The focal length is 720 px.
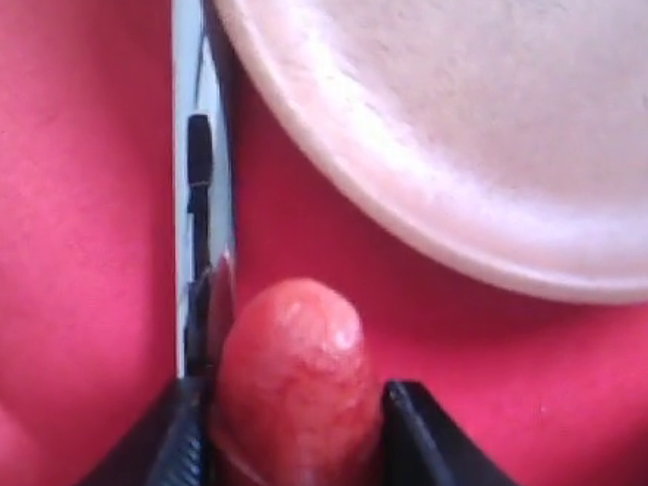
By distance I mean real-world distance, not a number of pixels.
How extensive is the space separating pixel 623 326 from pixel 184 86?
3.83 inches

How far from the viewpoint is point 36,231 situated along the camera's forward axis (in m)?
0.119

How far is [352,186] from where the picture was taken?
116 millimetres

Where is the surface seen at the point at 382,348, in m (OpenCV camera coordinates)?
(0.011, 0.020, 0.137)

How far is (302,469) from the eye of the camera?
98 mm

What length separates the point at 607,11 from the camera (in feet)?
0.436

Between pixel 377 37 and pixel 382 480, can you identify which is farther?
pixel 377 37

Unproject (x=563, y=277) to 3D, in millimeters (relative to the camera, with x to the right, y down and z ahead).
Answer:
(41, 6, 127)

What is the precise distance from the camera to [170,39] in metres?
0.121

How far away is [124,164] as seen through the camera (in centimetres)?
12.1

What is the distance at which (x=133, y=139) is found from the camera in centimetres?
12.1

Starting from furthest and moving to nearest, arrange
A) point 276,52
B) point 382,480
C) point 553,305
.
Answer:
1. point 553,305
2. point 276,52
3. point 382,480

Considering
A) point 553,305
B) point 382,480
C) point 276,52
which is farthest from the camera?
point 553,305

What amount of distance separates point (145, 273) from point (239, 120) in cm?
3.1

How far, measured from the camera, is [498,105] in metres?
0.129

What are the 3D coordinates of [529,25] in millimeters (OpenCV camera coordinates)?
(36, -38, 130)

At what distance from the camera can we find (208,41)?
0.398 feet

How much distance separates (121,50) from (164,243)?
33 mm

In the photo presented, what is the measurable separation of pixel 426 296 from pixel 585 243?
0.097 feet

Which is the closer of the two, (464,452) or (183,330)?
(464,452)

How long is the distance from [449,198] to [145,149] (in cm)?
5.3
